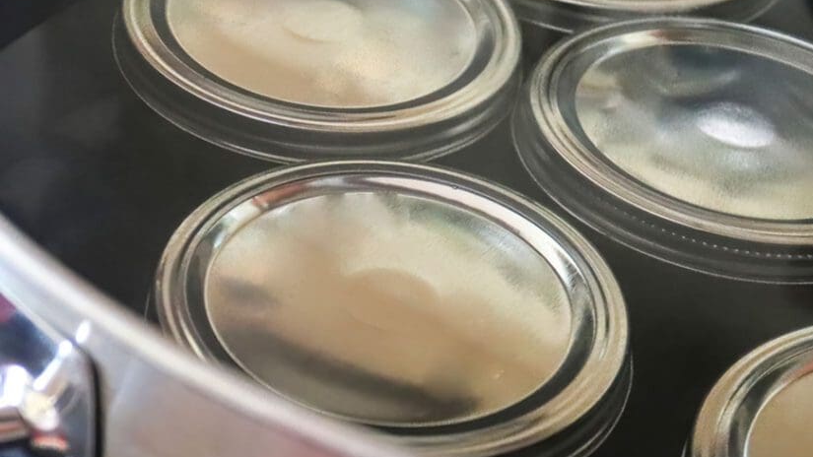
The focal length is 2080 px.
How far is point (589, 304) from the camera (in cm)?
37.5
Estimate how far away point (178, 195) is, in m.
0.384
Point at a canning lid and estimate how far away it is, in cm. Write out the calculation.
Pixel: (409, 307)
Edges: (170, 242), (627, 376)
Size in pixels = sqrt((627 - 170)^2 + (376 - 242)^2) = 476 px
Physical size: about 8.5 cm
Distance = focal length * physical size / size in pixels = 2080 * 8.5 / 476 = 37.1 cm
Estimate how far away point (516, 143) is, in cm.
40.8
